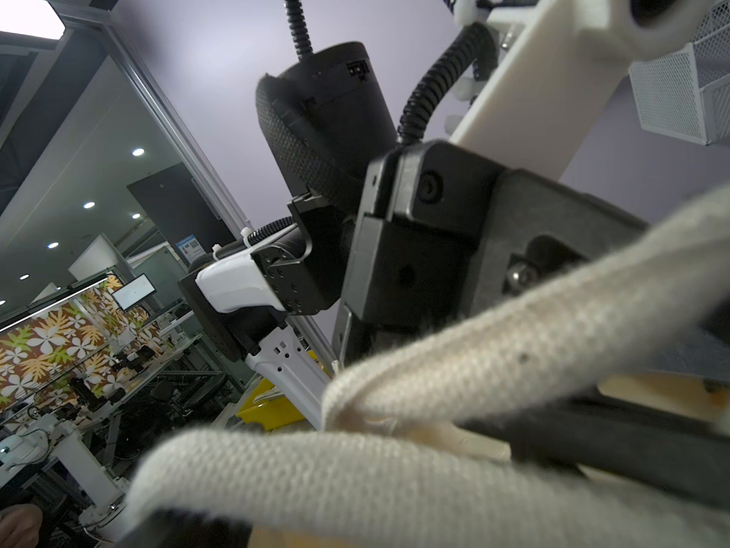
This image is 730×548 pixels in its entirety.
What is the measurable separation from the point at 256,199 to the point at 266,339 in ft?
1.384

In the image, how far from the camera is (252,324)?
0.391m

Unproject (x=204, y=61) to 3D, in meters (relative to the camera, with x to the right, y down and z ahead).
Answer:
(-0.317, -0.396, 0.625)

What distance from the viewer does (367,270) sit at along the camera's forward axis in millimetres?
85

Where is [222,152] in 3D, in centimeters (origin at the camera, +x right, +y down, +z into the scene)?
(-31.3, -25.4, 70.3)

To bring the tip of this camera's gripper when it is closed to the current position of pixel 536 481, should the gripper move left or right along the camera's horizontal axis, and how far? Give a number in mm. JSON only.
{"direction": "right", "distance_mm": 27}

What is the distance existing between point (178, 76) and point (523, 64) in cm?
78.8

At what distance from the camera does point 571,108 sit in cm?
9.1

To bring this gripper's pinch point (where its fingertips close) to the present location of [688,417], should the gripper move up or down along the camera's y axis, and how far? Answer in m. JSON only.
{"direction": "up", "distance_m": 0.023}

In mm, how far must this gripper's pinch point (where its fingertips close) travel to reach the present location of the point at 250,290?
221

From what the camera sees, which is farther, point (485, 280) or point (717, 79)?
point (717, 79)

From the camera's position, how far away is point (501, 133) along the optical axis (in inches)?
3.63

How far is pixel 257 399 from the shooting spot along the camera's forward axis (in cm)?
89.6

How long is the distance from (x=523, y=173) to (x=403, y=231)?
33 millimetres

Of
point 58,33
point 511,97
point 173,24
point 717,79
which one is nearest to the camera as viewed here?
point 511,97

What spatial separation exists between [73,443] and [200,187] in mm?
749

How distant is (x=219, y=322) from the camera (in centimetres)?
37.5

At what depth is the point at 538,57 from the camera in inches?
3.27

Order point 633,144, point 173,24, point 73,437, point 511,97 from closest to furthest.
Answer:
point 511,97, point 633,144, point 173,24, point 73,437

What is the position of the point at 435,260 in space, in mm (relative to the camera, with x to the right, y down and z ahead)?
(20, -4, 86)

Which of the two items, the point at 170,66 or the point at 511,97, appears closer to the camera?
the point at 511,97

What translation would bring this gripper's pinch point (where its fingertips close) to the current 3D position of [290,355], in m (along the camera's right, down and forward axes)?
(-0.101, 0.052, 0.316)

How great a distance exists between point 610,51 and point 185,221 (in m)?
0.926

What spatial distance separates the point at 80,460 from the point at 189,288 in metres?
0.879

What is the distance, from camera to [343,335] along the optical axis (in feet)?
0.311

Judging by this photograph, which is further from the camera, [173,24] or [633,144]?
[173,24]

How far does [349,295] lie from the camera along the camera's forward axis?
0.093 m
